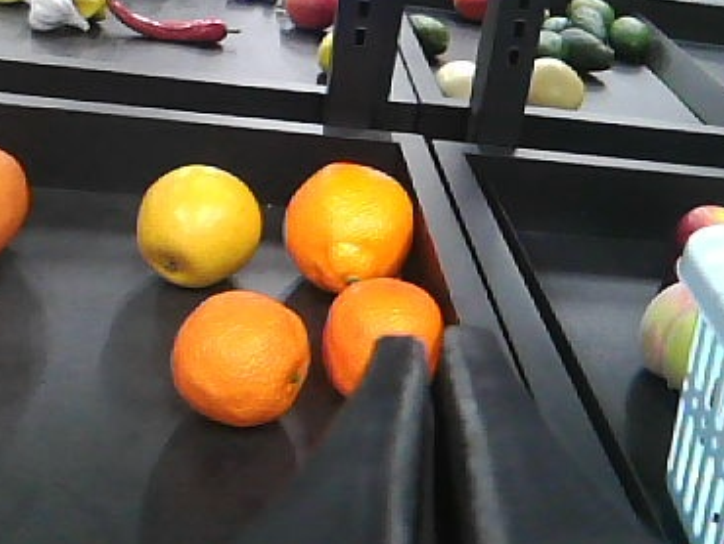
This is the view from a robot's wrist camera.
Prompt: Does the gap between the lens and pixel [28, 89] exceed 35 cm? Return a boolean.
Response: true

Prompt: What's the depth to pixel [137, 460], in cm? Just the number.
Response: 53.6

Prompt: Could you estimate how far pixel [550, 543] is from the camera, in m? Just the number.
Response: 0.078

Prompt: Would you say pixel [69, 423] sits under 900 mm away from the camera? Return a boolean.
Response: true

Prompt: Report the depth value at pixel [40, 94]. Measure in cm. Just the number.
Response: 87.9

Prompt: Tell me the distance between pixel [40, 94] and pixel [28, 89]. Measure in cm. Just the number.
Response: 1.1

